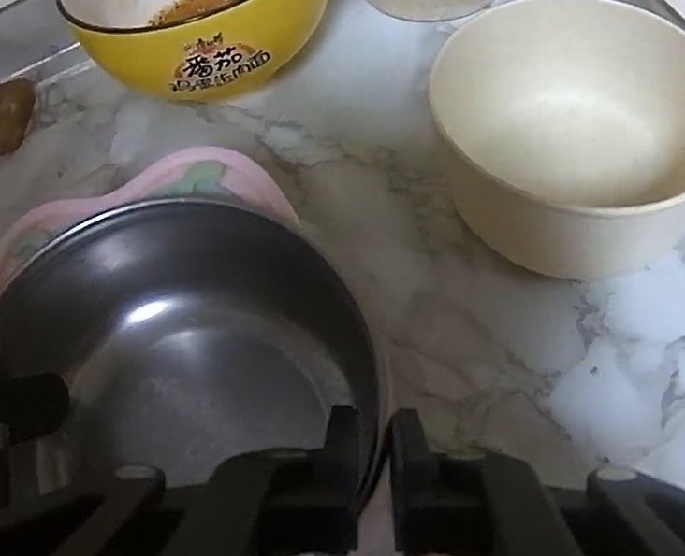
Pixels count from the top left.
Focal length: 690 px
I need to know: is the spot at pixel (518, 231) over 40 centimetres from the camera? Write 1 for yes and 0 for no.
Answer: 0
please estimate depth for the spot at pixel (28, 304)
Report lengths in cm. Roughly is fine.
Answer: 18 centimetres.
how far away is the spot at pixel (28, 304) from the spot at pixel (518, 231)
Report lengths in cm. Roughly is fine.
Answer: 16 centimetres.
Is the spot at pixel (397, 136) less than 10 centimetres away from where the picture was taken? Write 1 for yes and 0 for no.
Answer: 0
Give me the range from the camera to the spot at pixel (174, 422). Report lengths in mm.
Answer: 194 millimetres.
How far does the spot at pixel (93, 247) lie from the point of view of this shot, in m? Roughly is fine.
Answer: 0.19 metres.
